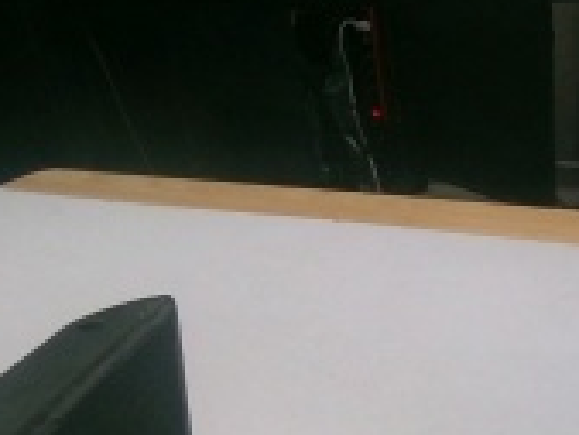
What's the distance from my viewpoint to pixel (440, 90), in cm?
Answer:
Maybe 209.5 centimetres.
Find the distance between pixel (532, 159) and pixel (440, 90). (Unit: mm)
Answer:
approx 336 millimetres
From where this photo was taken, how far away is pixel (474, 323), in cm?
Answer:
36.2 centimetres or so.
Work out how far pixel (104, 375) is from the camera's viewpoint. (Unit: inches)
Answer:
It's 3.0 inches away.
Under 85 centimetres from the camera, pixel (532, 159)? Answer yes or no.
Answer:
no
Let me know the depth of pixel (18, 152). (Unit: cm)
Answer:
158.2 centimetres.
